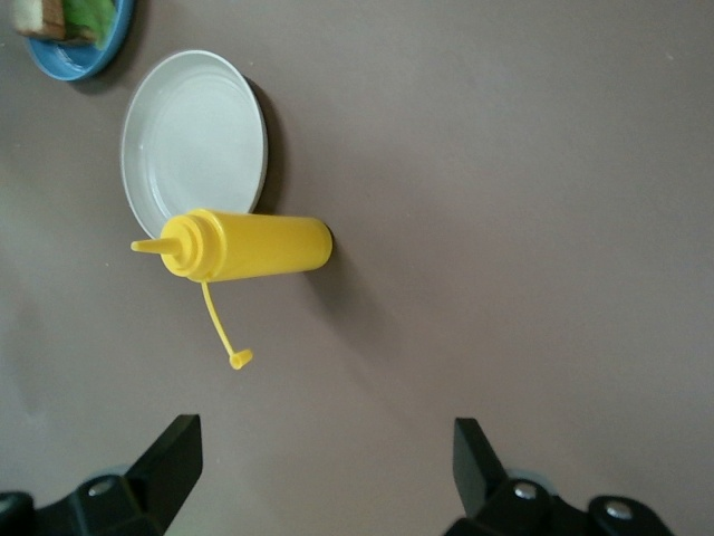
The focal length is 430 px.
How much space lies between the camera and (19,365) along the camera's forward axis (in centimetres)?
64.7

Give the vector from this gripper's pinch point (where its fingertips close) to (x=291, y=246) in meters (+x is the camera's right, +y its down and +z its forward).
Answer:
(-0.040, -0.078, 0.162)

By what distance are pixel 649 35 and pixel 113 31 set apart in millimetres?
499

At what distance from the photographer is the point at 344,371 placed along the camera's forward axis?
38.2 cm

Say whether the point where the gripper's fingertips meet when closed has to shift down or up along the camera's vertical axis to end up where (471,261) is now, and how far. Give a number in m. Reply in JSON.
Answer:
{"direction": "up", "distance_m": 0.066}

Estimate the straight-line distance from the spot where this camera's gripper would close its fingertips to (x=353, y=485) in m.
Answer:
0.260

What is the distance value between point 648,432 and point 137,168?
0.519 m

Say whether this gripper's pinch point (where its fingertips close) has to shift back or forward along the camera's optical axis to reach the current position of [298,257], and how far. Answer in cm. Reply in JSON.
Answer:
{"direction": "forward", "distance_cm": 16.8}

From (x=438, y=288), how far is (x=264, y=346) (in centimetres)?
18.8

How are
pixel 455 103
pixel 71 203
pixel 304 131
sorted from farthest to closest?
1. pixel 71 203
2. pixel 304 131
3. pixel 455 103

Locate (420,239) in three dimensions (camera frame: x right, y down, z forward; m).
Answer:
(0.048, -0.024, 0.342)

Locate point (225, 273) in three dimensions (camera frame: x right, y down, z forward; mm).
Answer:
(-83, 2, 269)

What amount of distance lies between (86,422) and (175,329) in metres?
0.234

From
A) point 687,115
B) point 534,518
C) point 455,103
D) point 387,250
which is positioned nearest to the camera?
point 534,518

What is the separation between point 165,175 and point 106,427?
0.343m

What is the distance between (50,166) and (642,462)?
2.364 feet

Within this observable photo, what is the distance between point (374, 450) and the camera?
37.3 centimetres

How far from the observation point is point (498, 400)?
0.322m

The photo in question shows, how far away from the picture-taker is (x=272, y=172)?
0.406 meters

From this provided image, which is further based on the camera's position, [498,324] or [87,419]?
[87,419]

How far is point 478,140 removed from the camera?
0.317m

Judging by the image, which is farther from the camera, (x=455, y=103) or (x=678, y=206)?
(x=455, y=103)

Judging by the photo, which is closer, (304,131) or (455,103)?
(455,103)

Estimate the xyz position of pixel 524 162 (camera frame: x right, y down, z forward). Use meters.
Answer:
(0.117, -0.076, 0.304)

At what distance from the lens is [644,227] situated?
0.273 meters

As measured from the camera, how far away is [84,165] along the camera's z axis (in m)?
0.542

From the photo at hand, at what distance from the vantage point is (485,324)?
0.323 metres
